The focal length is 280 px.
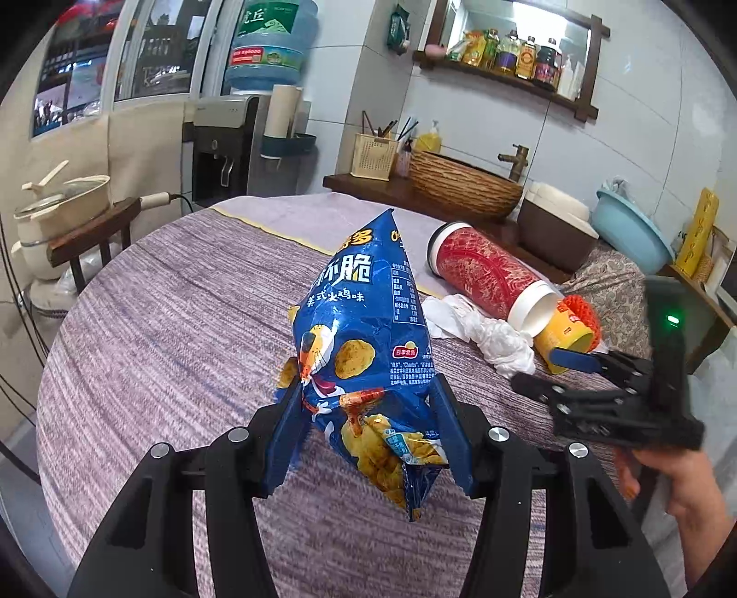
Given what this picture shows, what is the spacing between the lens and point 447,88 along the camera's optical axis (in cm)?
88.0

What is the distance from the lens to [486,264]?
0.296 meters

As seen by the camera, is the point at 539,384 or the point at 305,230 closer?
the point at 539,384

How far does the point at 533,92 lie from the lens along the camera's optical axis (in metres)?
0.696

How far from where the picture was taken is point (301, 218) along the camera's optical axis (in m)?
0.457

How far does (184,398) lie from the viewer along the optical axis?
172mm

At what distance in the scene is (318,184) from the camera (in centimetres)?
93.4

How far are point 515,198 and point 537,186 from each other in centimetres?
13.8

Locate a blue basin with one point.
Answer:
(631, 230)

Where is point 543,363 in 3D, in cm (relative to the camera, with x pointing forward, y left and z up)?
(29.5, -21.2, -6.7)

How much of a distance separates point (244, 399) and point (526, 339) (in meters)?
0.262

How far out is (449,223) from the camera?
36.0 centimetres

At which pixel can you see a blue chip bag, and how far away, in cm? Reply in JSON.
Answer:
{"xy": [364, 331], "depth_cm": 11.4}

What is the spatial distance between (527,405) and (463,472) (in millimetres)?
217

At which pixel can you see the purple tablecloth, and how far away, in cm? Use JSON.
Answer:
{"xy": [161, 322], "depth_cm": 21.9}

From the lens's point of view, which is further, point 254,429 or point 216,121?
point 216,121

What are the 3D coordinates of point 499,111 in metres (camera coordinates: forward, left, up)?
(0.833, -0.514, 0.786)

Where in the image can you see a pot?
[60, 203]

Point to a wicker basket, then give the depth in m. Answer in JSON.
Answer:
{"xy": [461, 184], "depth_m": 0.690}

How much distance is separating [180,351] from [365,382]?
188 mm

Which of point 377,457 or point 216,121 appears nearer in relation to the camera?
point 377,457

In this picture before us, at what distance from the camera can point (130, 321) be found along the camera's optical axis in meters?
0.207
